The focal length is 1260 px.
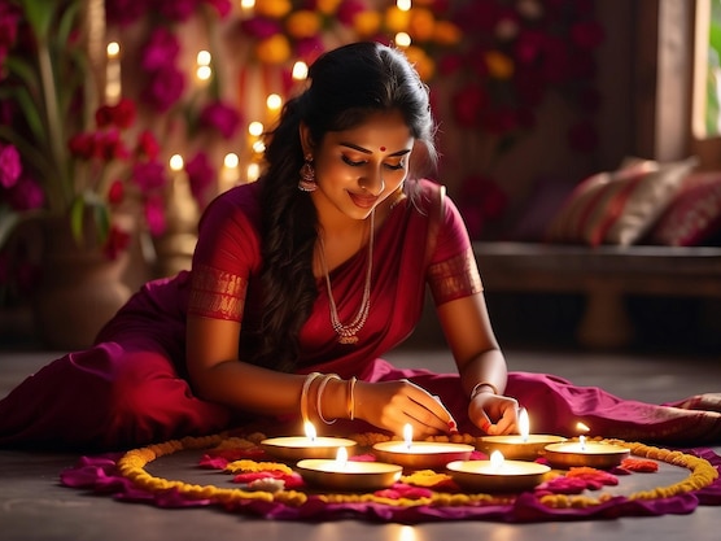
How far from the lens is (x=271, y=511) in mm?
2033

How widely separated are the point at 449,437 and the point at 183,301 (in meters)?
0.73

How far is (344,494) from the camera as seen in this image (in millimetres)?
2133

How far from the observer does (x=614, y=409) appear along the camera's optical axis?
2.87 m

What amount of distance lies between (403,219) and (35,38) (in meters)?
2.88

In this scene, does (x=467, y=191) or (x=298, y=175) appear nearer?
(x=298, y=175)

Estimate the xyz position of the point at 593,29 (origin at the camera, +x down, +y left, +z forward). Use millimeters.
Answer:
(-1223, -1181, 6398)

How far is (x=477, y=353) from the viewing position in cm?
281

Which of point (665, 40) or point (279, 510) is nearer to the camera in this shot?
point (279, 510)

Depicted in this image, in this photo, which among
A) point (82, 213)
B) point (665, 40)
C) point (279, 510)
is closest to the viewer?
point (279, 510)

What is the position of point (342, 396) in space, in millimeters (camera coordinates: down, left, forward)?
(247, 34, 2476)

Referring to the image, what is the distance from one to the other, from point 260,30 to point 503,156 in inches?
58.1

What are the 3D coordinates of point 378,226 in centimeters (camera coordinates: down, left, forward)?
(-10, -4, 286)

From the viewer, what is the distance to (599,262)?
5.38 meters

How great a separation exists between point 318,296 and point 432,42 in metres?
3.82

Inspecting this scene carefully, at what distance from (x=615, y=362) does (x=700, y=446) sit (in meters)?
2.15

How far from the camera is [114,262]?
521cm

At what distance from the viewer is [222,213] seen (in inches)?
106

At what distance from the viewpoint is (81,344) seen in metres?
5.08

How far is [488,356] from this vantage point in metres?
2.77

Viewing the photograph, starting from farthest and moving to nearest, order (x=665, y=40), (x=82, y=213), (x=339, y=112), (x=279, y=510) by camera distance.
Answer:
(x=665, y=40)
(x=82, y=213)
(x=339, y=112)
(x=279, y=510)

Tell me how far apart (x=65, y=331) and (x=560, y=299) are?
267 centimetres
